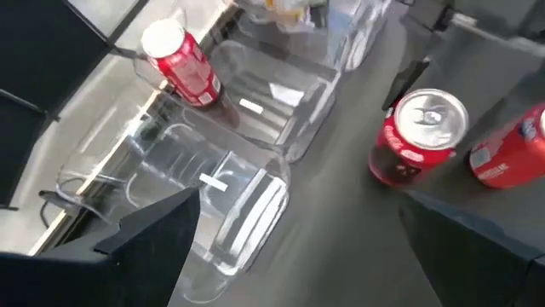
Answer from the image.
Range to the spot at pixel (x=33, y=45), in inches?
It's 51.7in away.
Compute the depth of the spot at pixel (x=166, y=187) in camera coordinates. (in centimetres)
Roughly 41.9cm from the viewpoint.
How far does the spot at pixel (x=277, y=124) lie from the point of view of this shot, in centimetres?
I'd estimate 42.1cm.
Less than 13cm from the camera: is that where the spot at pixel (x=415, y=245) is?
yes
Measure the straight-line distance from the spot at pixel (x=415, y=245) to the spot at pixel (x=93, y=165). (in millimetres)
453mm or so.
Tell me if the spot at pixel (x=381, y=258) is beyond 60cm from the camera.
no
